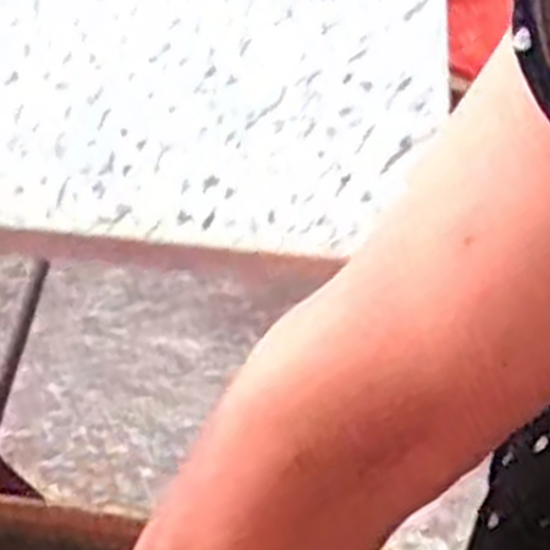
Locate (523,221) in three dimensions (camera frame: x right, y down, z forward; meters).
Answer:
(0.064, -0.014, 0.295)

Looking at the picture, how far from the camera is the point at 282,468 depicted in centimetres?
36.7

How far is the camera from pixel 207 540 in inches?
15.33

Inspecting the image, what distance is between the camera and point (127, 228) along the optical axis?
1.338 feet

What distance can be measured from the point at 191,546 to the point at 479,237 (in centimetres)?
15.8

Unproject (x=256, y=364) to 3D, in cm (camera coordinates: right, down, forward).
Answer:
(-0.6, 2.8, 37.6)

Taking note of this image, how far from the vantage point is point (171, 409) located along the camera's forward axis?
3.592 ft

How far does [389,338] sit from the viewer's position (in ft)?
1.105

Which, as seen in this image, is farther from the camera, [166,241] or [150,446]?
[150,446]

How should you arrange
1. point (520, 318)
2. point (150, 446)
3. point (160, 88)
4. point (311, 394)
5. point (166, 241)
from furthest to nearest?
1. point (150, 446)
2. point (160, 88)
3. point (166, 241)
4. point (311, 394)
5. point (520, 318)

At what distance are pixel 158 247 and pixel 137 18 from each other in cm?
12.8

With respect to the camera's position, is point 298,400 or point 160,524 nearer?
point 298,400

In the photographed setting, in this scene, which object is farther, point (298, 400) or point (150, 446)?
point (150, 446)

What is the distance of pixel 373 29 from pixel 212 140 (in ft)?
0.322

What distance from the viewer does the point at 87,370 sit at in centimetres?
112.0

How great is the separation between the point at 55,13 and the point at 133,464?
63.2cm

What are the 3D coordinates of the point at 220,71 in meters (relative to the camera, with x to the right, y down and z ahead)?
(-0.022, -0.083, 0.467)

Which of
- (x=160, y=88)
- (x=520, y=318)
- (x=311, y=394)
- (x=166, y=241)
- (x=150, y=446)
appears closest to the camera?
(x=520, y=318)

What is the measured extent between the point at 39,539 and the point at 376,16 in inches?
14.73

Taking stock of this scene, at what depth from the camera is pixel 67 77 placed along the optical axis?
1.516ft

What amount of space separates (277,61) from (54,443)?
0.671 m

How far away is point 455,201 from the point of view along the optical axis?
0.307m

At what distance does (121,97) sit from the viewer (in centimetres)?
45.3
